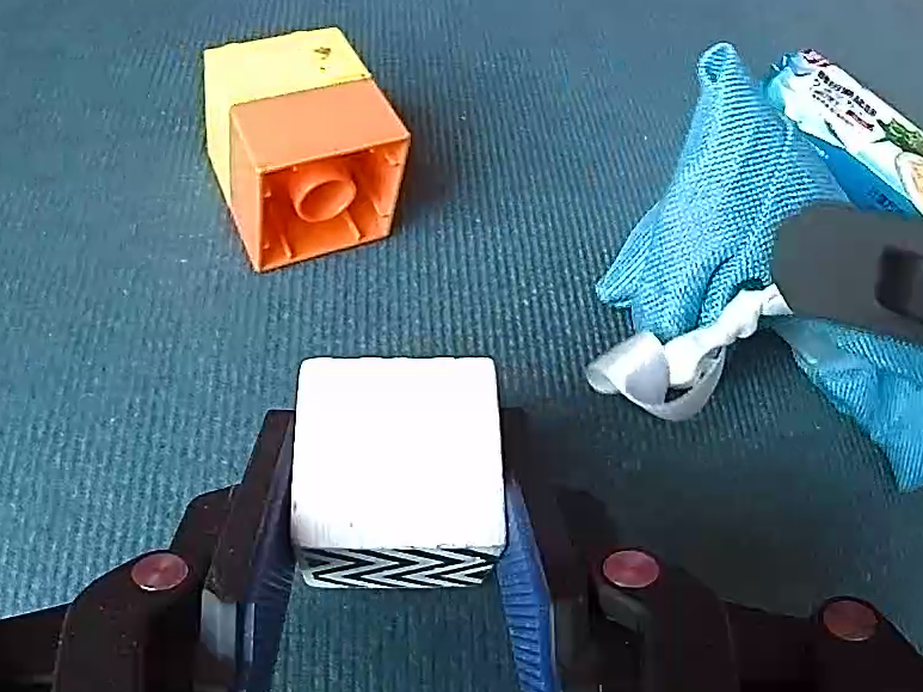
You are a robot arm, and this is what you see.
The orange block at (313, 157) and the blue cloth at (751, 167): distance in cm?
8.5cm
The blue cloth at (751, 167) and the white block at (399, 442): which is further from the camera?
the blue cloth
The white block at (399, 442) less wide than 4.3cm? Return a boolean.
true
